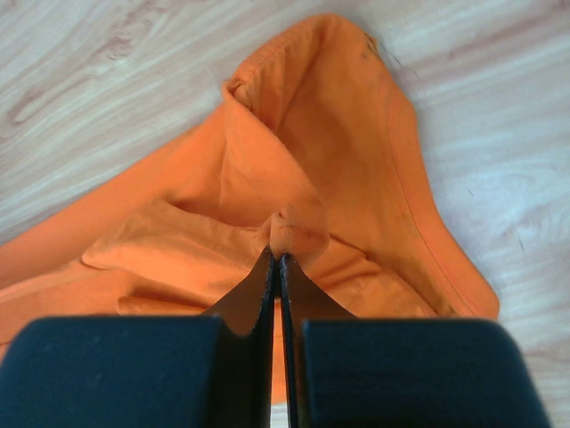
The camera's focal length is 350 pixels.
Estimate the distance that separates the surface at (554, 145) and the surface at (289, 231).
15.3 centimeters
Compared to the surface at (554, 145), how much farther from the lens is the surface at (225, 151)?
5.1 centimeters
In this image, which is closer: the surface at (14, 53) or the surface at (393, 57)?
the surface at (393, 57)
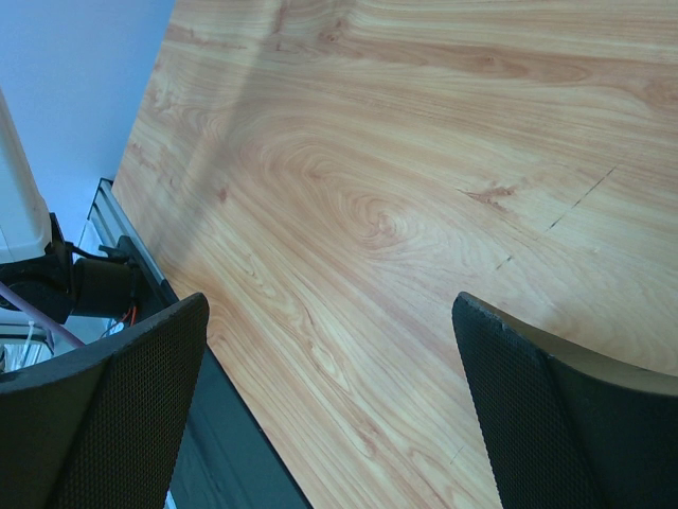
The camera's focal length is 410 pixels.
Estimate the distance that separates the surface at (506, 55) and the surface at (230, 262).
25.4 centimeters
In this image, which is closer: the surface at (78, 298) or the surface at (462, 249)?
the surface at (462, 249)
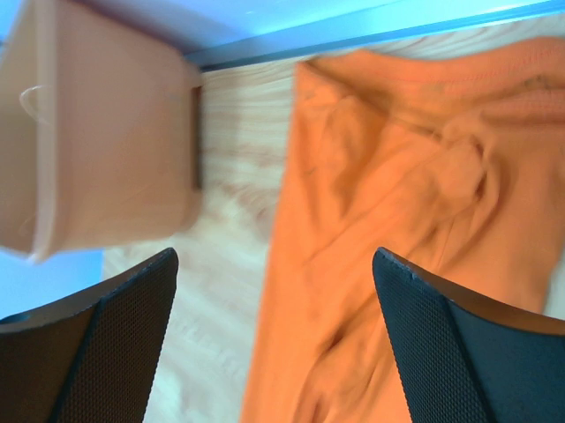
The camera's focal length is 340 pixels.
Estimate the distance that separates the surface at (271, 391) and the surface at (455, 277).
22.2 centimeters
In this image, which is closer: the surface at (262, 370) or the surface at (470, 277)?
the surface at (470, 277)
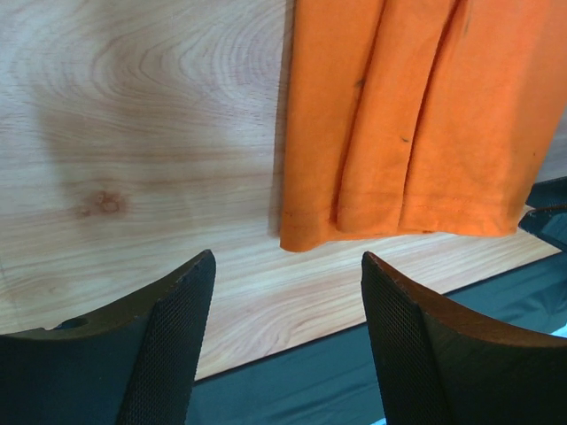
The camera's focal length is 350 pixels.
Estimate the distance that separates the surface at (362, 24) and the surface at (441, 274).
18.9 centimeters
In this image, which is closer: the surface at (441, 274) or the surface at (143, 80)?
the surface at (143, 80)
